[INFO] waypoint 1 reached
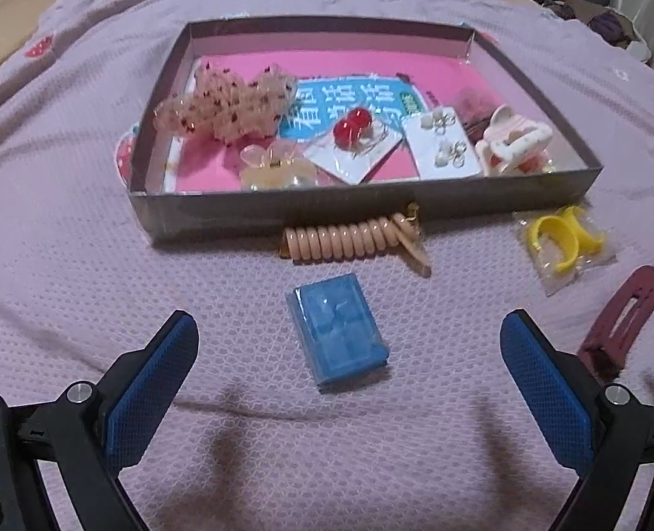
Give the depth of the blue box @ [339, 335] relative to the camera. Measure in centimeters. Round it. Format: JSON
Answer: {"value_cm": 15}
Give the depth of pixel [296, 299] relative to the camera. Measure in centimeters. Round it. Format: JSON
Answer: {"value_cm": 16}
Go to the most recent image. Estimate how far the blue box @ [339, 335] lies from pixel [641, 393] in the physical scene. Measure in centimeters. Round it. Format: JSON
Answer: {"value_cm": 19}
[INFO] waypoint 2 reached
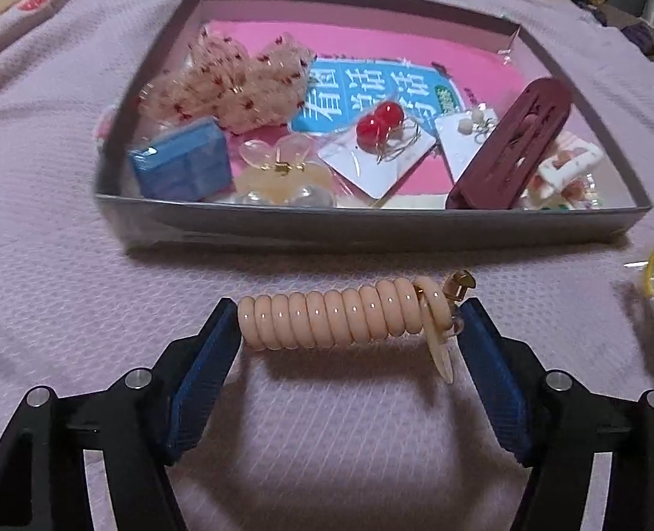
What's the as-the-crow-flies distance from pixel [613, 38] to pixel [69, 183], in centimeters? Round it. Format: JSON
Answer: {"value_cm": 79}
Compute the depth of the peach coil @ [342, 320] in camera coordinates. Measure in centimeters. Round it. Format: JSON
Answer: {"value_cm": 11}
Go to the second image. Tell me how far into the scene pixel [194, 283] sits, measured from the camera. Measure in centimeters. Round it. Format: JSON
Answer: {"value_cm": 15}
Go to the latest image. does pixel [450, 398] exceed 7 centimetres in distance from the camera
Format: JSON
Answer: {"value": true}
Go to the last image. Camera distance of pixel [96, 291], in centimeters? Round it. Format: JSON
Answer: {"value_cm": 14}
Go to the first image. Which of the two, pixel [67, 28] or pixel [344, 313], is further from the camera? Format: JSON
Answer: {"value": "pixel [67, 28]"}
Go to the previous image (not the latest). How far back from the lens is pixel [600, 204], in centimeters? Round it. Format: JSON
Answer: {"value_cm": 23}
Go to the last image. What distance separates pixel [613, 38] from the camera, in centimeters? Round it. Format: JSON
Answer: {"value_cm": 43}
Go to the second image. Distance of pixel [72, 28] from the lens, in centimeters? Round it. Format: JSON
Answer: {"value_cm": 20}
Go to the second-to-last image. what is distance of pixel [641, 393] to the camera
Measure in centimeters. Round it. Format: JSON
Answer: {"value_cm": 15}
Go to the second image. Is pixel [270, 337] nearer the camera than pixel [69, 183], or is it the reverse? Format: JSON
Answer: {"value": "pixel [270, 337]"}
